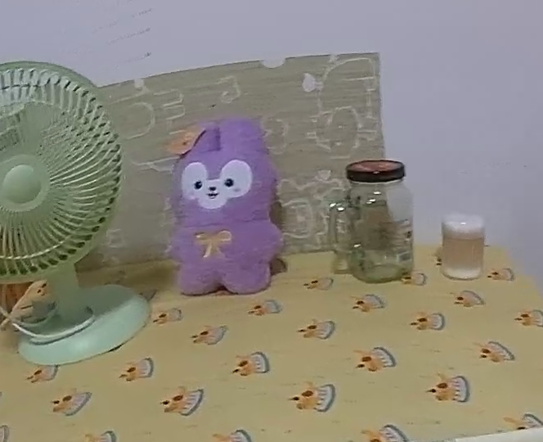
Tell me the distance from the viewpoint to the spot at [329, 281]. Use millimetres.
The spot at [329, 281] sits about 624 millimetres away.
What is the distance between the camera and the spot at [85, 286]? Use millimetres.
It's roughly 686 millimetres from the lens.
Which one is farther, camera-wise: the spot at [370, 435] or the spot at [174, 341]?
The spot at [174, 341] sits farther back.
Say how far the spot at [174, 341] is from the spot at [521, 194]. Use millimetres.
Around 534 millimetres.
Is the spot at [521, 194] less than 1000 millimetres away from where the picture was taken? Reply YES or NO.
YES
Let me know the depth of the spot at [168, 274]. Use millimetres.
Around 696 millimetres.
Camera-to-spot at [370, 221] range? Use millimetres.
It's about 588 millimetres away.
